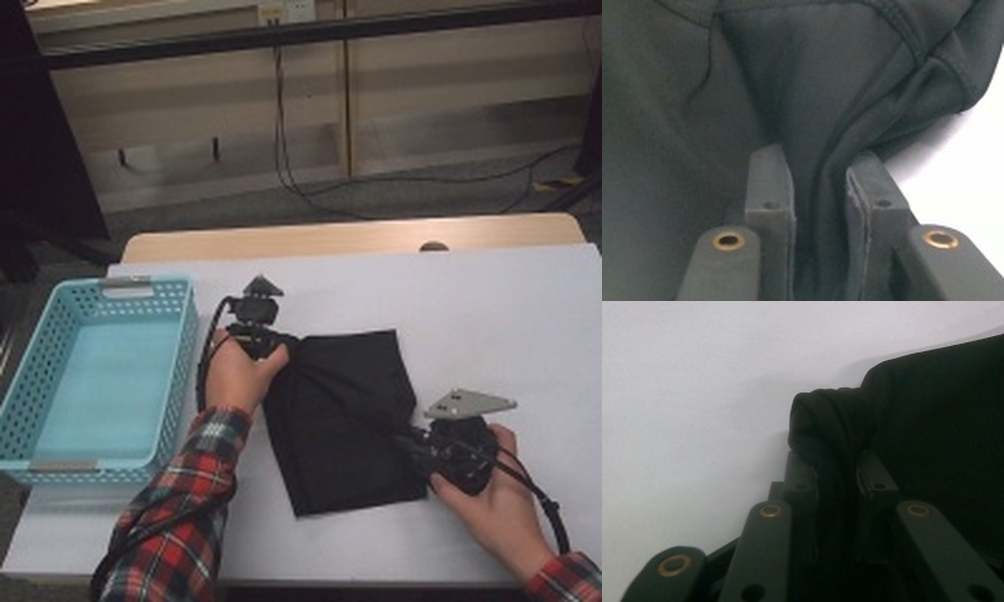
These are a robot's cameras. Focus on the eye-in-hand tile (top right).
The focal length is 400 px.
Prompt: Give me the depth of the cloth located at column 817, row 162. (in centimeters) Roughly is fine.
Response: Somewhere near 10 centimeters.

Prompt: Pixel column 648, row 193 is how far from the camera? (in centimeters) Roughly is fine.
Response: About 13 centimeters.

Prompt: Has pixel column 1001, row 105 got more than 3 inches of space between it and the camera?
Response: yes

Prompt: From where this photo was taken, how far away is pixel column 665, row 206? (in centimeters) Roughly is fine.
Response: Close to 12 centimeters.

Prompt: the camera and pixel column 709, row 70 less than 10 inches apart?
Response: yes

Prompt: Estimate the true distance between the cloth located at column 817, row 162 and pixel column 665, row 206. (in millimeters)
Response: ~55 millimeters

